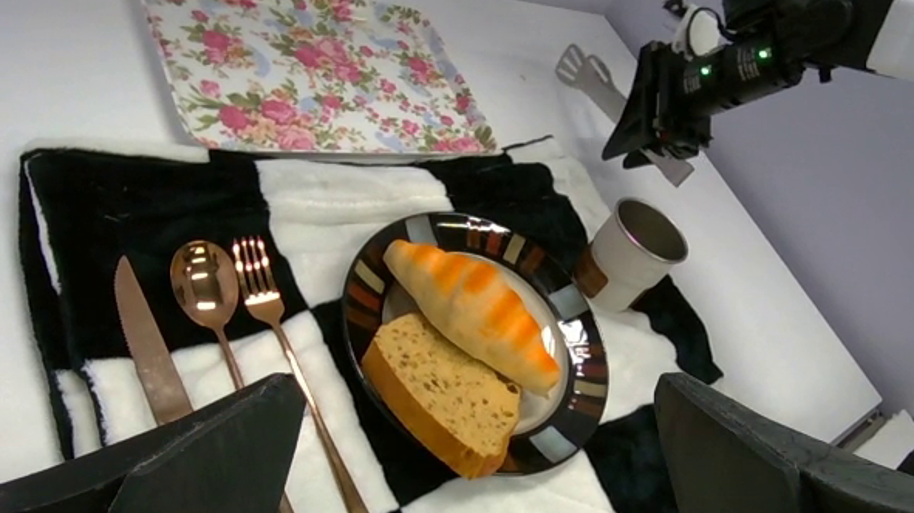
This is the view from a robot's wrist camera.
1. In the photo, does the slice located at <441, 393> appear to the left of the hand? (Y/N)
Y
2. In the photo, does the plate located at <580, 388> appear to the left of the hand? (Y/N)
N
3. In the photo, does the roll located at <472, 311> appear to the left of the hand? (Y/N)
Y
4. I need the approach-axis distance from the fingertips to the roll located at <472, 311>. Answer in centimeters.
17.9
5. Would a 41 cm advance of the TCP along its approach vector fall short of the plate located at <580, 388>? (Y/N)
N
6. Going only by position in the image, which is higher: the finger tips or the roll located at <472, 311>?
the roll located at <472, 311>
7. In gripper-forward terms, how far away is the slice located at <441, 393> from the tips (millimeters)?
125
